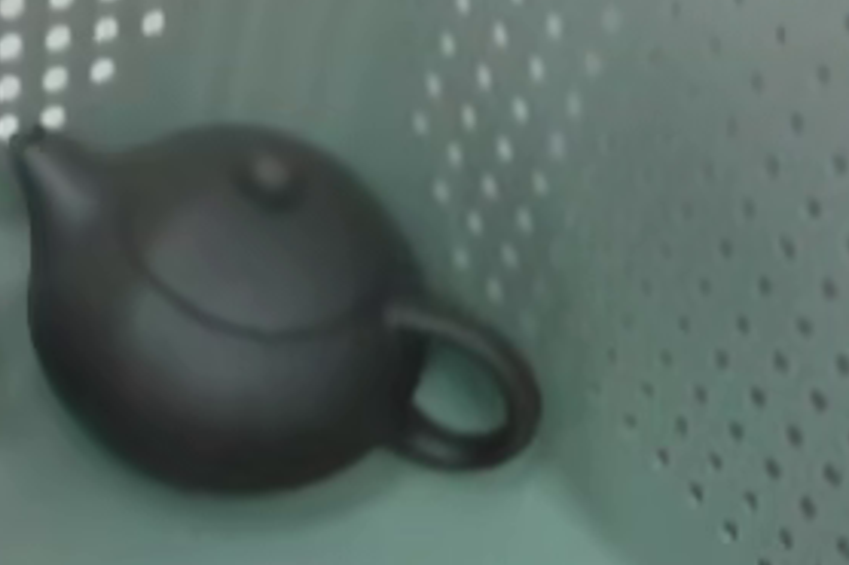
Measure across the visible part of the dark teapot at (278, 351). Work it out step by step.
Real span ≈ 7.3 cm
Edge pixels: (272, 131), (283, 488)
Span in the image = √((283 - 272)² + (488 - 131)²) = 357 px
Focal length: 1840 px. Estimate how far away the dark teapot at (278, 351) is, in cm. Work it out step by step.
Depth = focal length · real span / span in the image = 1840 · 7.3 / 357 = 37.6 cm
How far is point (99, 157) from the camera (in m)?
0.382
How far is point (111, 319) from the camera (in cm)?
35.5
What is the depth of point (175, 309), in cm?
35.3
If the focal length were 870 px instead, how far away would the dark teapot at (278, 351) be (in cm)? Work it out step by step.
Depth = focal length · real span / span in the image = 870 · 7.3 / 357 = 17.8 cm
